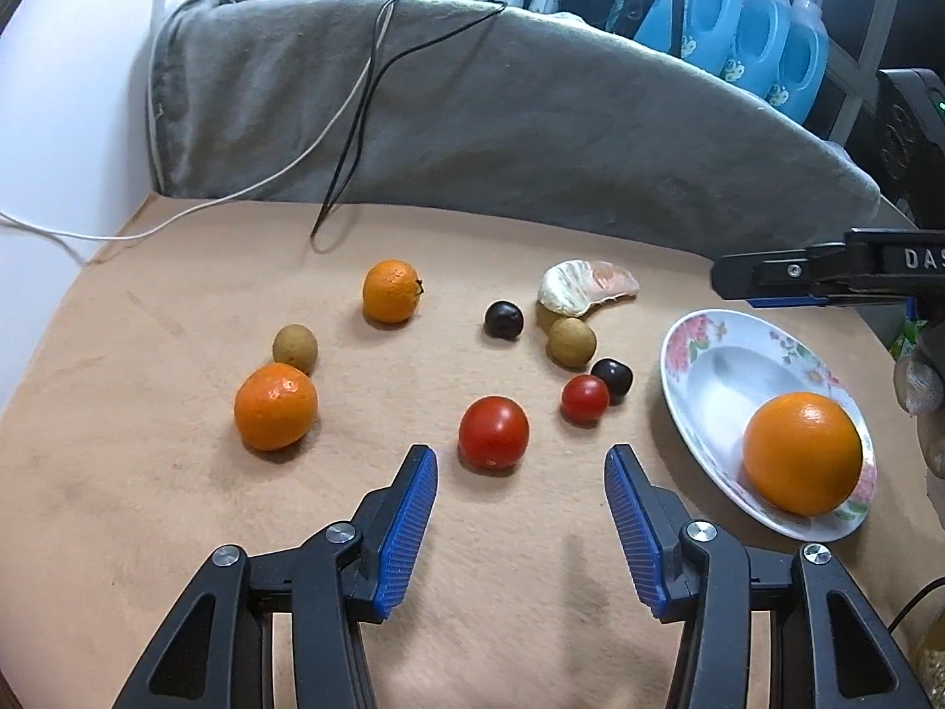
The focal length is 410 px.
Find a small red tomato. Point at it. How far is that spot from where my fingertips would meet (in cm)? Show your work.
Where the fingertips would meet: at (521, 455), depth ≈ 13.1 cm
Small red tomato: at (586, 397), depth ≈ 20.3 cm
Forward = object depth − fingertip depth = 20.3 − 13.1 = 7.2 cm
Right of the fingertips ≈ 3.3 cm
Down from the fingertips ≈ -1.0 cm
Straight-line distance = √(forward² + right² + down²) = √(7.2² + 3.3² + (-1.0)²) = 8.0 cm
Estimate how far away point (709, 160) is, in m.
0.331
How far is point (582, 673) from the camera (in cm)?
11.5
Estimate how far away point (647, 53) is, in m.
0.261
